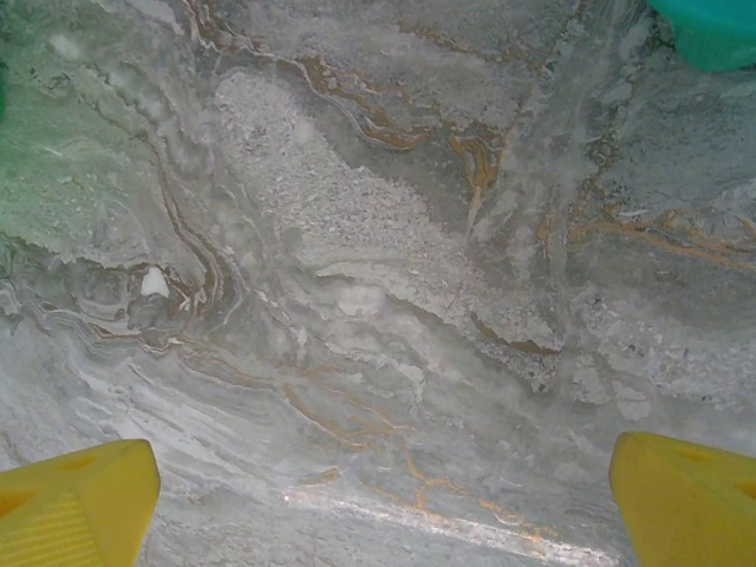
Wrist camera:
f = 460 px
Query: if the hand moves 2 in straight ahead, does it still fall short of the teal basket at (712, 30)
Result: yes
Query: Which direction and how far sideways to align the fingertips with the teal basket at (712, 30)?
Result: right by 4.0 in
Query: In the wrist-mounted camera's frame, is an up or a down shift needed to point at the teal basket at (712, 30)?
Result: up
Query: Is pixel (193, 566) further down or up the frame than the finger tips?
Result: down
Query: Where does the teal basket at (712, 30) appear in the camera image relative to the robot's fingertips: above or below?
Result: above
